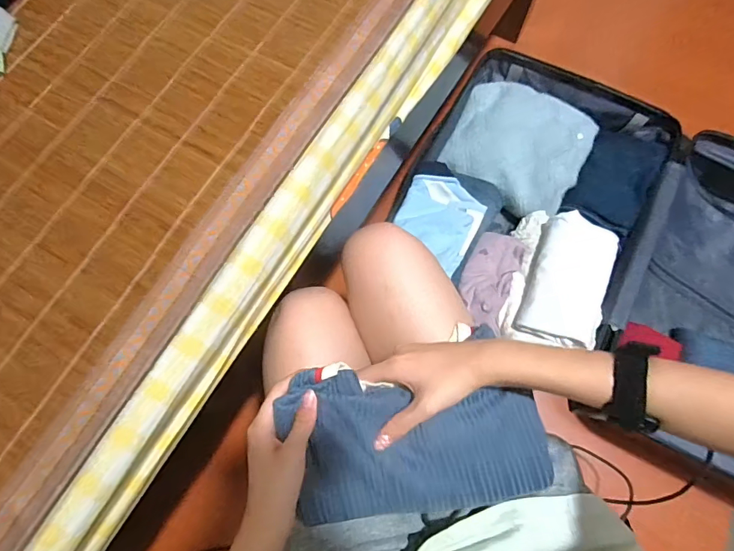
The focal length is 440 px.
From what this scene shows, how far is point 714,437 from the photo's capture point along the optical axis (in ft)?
0.923

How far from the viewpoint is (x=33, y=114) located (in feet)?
1.364

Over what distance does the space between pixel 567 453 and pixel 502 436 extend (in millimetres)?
125

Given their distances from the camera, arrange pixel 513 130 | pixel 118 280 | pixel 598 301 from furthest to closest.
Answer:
pixel 513 130
pixel 598 301
pixel 118 280

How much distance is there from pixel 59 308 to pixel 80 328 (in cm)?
2.5

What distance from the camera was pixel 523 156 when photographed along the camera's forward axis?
33.10 inches

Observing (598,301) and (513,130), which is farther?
(513,130)

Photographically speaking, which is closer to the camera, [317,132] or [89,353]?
[89,353]

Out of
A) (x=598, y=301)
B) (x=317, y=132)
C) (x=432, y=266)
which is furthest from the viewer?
(x=598, y=301)

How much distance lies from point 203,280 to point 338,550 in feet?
0.888

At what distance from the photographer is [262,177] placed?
388mm

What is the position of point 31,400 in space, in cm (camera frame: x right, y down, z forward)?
(-25.6, 9.5, 33.8)

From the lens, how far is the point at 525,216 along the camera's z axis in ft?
2.725

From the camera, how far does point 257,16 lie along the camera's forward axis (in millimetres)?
443

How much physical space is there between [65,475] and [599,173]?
0.891 m

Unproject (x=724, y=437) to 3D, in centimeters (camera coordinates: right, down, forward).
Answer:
(22.4, 10.1, 27.8)

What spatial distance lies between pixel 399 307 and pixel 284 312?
0.422ft

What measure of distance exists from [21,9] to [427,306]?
519 millimetres

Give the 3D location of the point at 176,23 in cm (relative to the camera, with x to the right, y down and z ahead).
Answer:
(-19.2, -25.3, 44.5)

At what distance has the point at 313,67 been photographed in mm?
419

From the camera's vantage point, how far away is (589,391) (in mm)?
320

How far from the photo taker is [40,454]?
1.072 feet

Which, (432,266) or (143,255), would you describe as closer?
(143,255)
